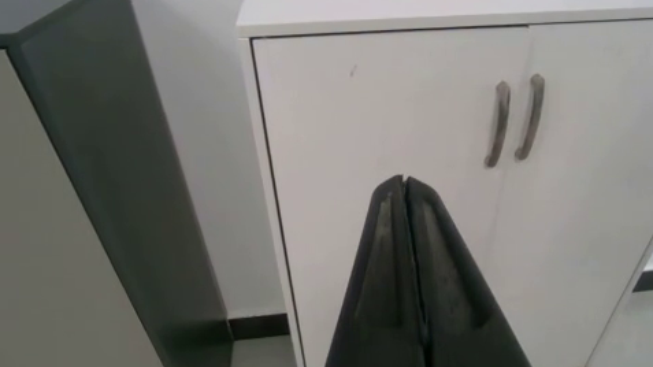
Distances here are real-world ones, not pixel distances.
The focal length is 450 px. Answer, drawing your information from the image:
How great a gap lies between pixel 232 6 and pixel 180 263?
364 mm

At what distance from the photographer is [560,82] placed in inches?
15.52

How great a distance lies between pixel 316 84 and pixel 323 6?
0.066 m

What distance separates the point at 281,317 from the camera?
907 mm

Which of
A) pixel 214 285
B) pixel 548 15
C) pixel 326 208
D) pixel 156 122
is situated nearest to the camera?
pixel 548 15

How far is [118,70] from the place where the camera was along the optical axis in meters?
0.531

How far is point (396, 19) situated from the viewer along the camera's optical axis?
354mm

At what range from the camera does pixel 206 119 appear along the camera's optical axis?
67.6 cm

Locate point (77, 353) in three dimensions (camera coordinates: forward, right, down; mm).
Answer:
(560, -303, 209)

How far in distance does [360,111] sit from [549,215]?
262 millimetres

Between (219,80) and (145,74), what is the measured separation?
3.64 inches

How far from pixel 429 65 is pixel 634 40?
186 mm

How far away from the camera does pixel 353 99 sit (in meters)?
0.389

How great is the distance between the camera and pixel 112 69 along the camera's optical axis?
0.519 metres

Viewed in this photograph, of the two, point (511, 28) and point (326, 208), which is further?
point (326, 208)

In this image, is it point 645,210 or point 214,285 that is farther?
point 214,285

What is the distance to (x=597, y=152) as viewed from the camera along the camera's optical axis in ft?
1.448

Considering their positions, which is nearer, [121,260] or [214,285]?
[121,260]

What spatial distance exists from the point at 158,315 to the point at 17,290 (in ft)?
0.486

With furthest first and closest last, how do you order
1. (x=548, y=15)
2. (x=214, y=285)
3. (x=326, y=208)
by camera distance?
(x=214, y=285), (x=326, y=208), (x=548, y=15)

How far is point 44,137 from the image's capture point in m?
0.400

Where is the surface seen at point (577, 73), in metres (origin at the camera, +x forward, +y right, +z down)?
(0.389, 0.227, -0.100)

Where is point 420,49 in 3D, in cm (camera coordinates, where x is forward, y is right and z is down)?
(36.9, 7.9, -10.9)
